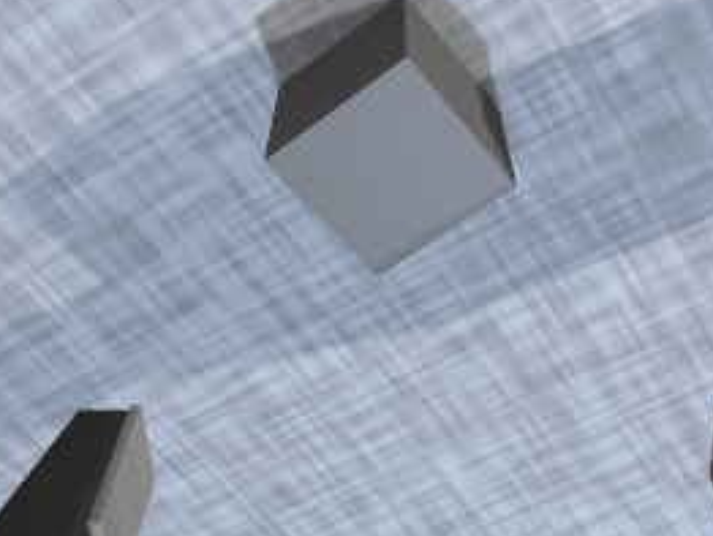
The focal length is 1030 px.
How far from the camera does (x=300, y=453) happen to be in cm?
35.8

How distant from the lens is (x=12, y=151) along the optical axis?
0.962 feet

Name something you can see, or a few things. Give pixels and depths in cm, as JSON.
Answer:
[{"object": "block", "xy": [390, 137], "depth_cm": 23.9}]

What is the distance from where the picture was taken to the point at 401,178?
0.246m

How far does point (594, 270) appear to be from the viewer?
0.313 metres

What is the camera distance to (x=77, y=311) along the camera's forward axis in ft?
1.068

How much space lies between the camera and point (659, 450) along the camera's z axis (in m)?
0.355

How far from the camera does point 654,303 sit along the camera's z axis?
0.319 metres
